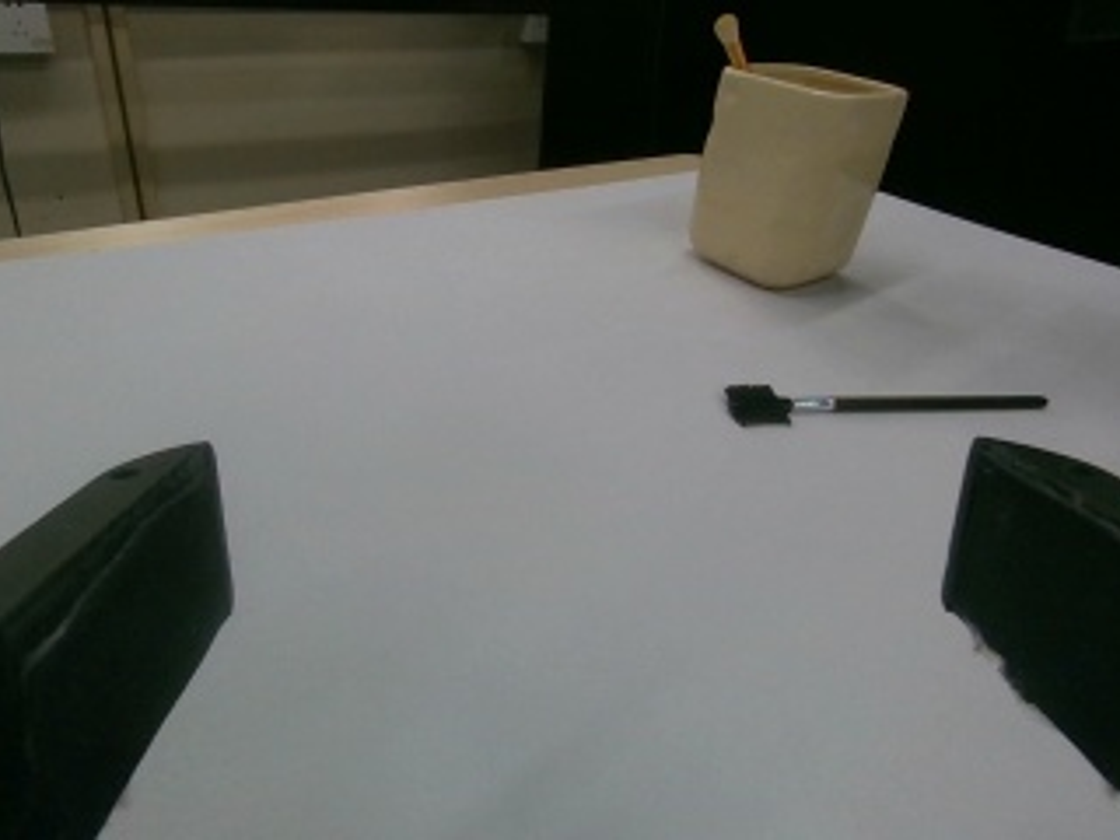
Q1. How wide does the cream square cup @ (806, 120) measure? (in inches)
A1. Looks like 3.8 in.

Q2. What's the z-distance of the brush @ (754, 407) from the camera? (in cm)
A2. 32.6 cm from the camera.

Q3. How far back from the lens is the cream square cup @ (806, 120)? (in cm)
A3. Depth: 39.0 cm.

